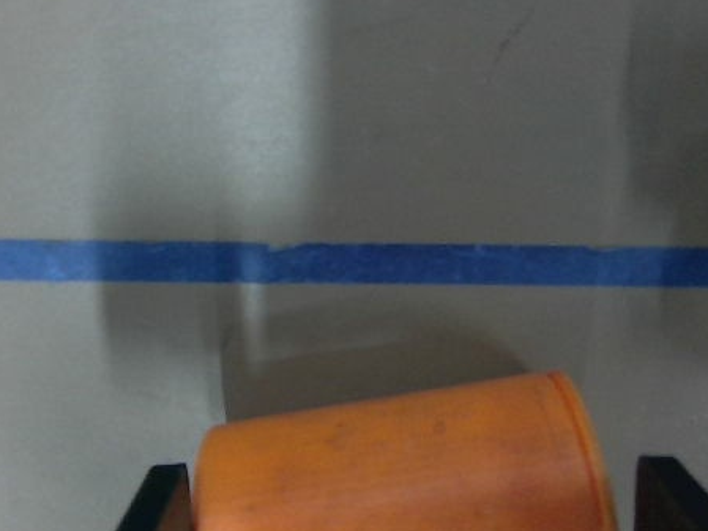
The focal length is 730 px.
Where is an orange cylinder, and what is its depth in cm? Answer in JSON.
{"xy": [462, 487], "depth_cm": 14.1}
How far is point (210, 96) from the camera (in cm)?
15.7
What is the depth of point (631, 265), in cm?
16.9
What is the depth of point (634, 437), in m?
0.182
